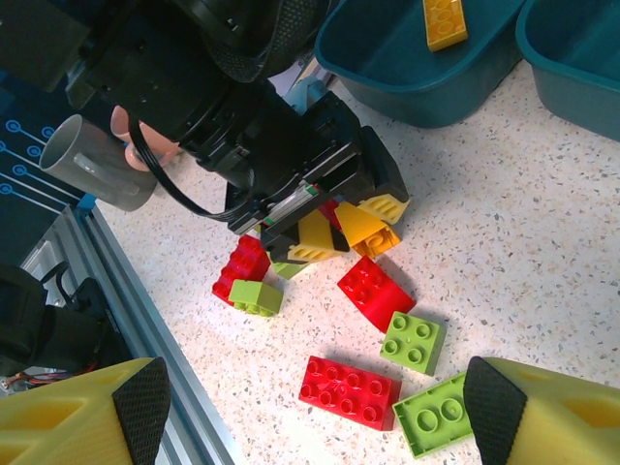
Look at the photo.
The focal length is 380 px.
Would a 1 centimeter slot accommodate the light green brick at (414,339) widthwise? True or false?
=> false
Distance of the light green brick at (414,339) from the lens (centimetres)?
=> 23.9 centimeters
